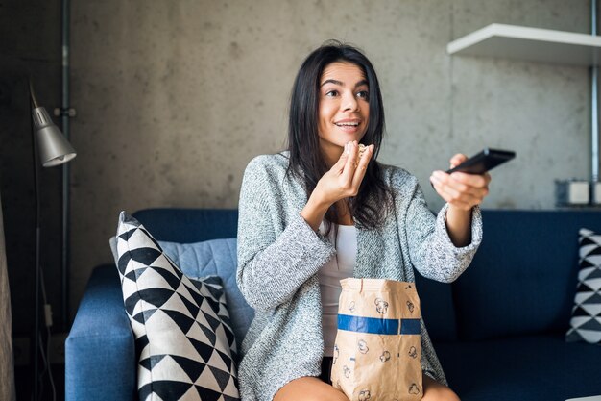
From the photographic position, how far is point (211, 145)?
7.39ft

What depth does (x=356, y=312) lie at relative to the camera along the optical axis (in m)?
1.11

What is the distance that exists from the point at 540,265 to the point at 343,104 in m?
1.14

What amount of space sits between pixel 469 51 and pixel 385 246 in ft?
4.83

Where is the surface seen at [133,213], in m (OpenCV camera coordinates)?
(-0.60, 0.05, 2.04)

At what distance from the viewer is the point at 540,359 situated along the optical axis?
1.78 meters

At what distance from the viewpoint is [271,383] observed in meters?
1.32

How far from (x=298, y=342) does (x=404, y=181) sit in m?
0.56

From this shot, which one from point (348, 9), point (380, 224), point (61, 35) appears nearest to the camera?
point (380, 224)

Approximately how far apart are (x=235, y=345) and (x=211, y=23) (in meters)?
1.32

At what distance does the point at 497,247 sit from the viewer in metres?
2.12

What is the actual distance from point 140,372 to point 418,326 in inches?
22.9

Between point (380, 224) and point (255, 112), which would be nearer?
point (380, 224)

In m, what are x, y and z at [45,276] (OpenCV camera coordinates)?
(-0.94, 0.28, 2.08)

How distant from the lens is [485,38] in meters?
2.37

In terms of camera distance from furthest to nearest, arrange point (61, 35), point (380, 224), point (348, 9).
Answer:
point (348, 9) → point (61, 35) → point (380, 224)

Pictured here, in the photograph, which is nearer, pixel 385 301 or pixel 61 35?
pixel 385 301

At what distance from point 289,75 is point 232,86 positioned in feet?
0.81

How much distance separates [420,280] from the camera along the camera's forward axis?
1967 mm

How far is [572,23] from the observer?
2857 mm

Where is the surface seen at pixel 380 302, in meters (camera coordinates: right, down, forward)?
(0.16, 0.20, 1.09)

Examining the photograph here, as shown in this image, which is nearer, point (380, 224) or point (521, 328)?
point (380, 224)

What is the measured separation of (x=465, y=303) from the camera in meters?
2.04
